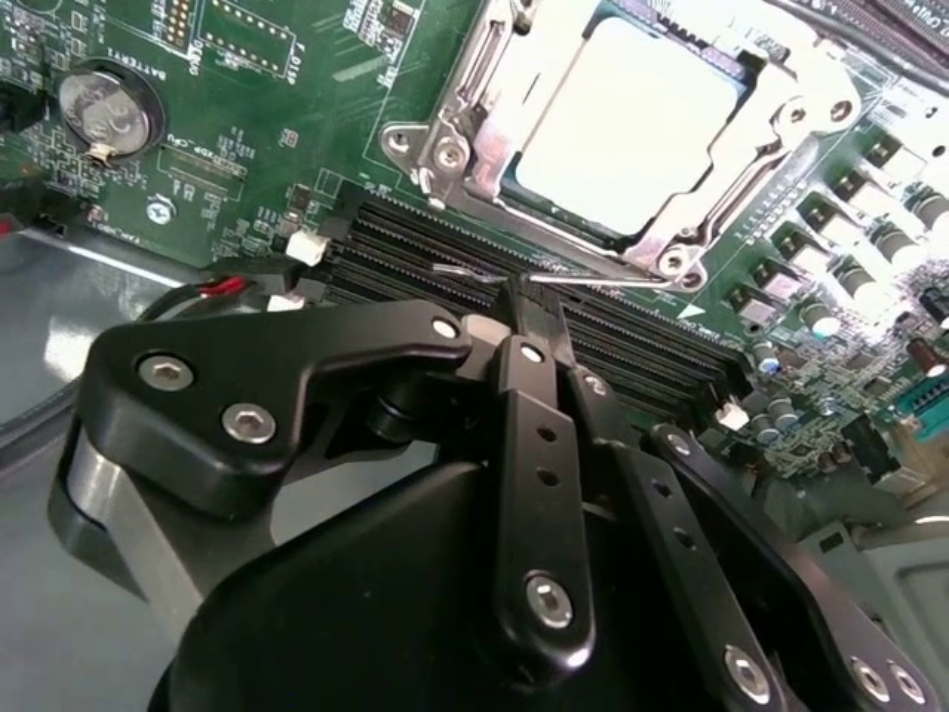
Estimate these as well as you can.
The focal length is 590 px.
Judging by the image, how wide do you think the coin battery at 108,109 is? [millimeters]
23
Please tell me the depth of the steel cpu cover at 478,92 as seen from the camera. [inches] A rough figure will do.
5
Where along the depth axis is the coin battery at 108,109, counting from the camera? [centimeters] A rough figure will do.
14
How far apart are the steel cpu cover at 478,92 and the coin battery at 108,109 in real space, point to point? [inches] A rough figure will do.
3
